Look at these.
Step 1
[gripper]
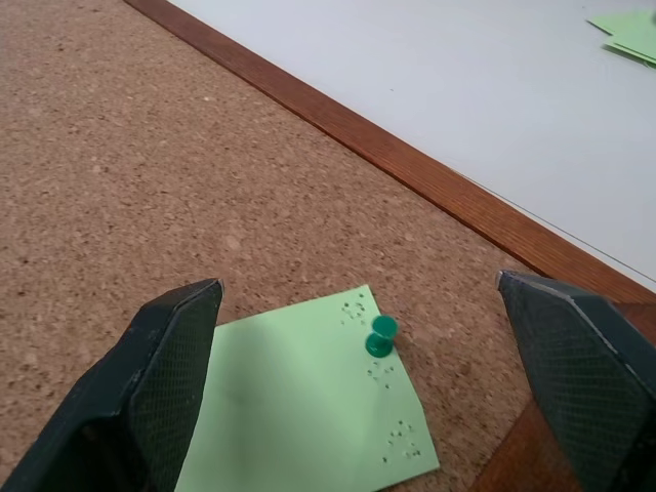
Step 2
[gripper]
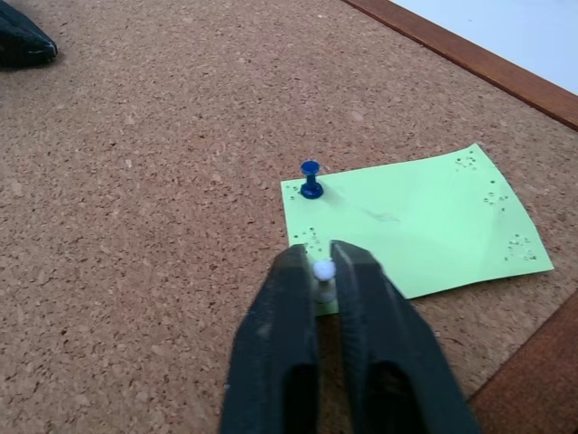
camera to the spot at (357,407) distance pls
about 65mm

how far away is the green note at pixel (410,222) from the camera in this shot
about 114mm

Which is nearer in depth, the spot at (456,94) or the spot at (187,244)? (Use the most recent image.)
the spot at (187,244)

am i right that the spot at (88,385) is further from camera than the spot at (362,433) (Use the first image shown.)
no

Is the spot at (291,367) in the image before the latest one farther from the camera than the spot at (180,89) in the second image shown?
no

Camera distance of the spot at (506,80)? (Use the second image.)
about 153mm

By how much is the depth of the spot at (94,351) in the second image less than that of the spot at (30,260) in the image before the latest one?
30mm

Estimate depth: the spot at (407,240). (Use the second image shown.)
about 111mm

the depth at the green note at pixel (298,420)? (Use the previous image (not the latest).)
about 98mm

